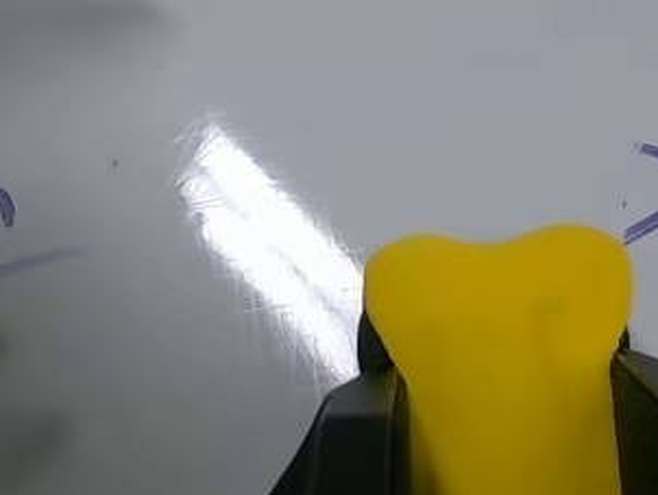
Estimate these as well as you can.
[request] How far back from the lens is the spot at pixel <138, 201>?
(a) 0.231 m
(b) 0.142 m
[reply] b
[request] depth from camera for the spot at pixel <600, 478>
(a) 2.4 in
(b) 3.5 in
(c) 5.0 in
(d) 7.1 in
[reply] b
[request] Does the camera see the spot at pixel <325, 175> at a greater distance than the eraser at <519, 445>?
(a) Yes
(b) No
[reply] a
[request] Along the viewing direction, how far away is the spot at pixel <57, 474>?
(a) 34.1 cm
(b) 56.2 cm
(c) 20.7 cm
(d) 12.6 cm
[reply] d
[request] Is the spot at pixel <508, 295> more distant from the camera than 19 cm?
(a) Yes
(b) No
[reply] b
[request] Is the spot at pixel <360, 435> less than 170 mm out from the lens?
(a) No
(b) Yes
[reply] b
